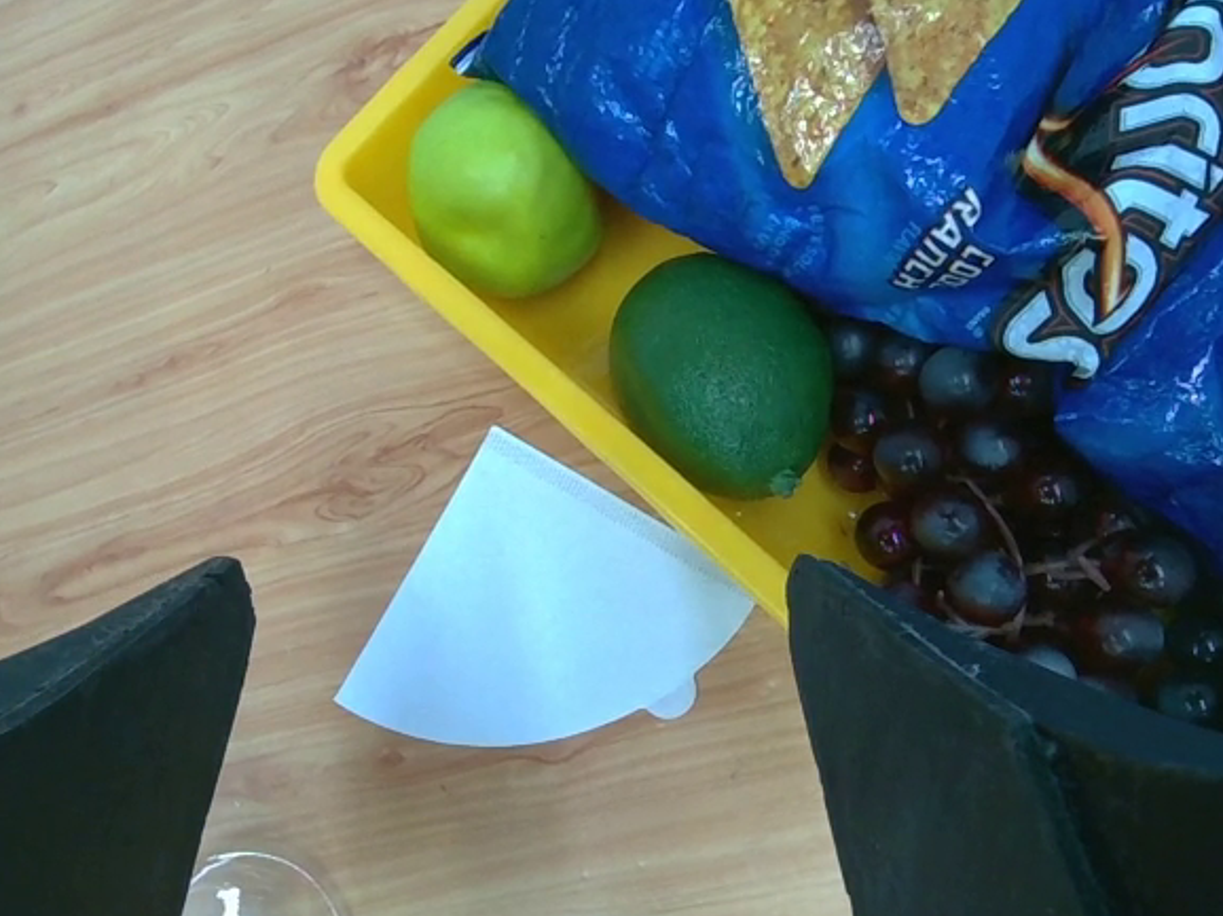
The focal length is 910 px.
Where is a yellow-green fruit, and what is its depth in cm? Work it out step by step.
Position in the image: (506, 214)
Edge pixels: (427, 121), (564, 280)
Apparent span = sqrt((564 - 427)^2 + (280 - 121)^2) = 210 px
True span ≈ 6.9 cm
Depth = focal length * true span / apparent span = 910 * 6.9 / 210 = 29.9 cm
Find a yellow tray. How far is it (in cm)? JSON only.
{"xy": [358, 172], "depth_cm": 32.0}
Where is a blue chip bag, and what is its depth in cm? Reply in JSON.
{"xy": [1080, 172], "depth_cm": 21.6}
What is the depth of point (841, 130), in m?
0.229
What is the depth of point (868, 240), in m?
0.235
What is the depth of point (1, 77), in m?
0.458
